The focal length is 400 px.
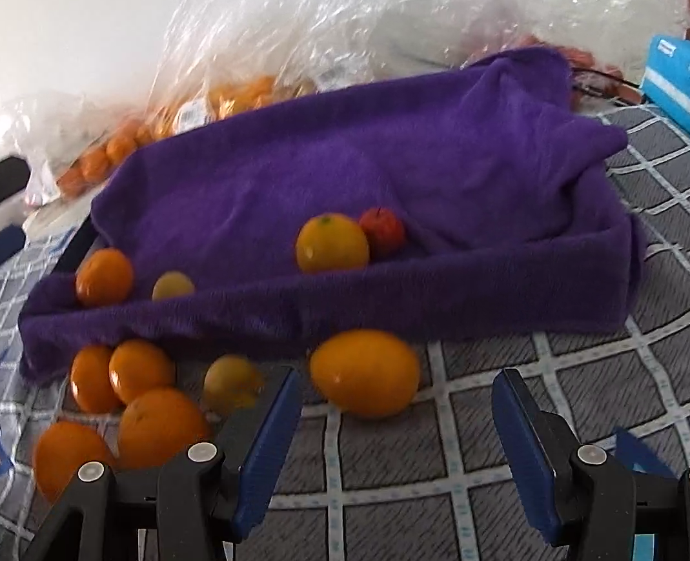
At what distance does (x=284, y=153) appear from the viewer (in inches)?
11.54

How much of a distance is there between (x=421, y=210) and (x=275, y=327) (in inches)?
3.95

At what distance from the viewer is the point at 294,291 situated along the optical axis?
0.148 m

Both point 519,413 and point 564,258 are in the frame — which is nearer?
point 519,413

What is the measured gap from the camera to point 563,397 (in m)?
0.122

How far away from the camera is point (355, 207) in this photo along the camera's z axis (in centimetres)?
22.0

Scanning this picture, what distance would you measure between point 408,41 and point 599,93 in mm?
167

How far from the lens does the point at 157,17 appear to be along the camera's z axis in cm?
37.5

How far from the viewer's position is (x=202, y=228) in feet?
0.829

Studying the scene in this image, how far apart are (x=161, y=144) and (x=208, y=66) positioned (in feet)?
0.351

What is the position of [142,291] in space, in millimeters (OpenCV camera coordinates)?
(-125, 7, 222)

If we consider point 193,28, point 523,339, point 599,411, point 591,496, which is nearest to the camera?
point 591,496

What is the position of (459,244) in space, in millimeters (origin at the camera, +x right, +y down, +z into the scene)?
(53, -17, 180)

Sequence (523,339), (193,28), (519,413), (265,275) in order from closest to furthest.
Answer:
(519,413) → (523,339) → (265,275) → (193,28)

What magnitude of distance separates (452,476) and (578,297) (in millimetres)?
80

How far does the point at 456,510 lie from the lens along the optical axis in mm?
108

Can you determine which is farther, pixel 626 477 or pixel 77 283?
pixel 77 283

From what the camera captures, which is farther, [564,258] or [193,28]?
[193,28]

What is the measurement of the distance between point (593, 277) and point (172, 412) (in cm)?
16.4

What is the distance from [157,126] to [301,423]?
0.392 m

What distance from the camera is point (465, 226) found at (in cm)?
18.9

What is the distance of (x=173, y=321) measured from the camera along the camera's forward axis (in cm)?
16.0

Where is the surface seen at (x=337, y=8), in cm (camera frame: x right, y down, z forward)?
(-1.4, -23.6, 28.8)
